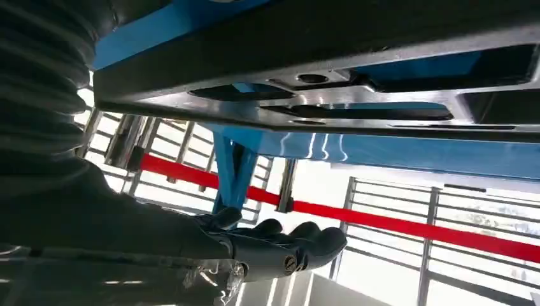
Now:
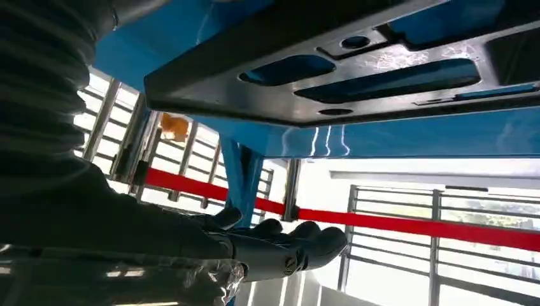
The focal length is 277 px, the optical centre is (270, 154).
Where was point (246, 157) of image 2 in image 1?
[238, 152]
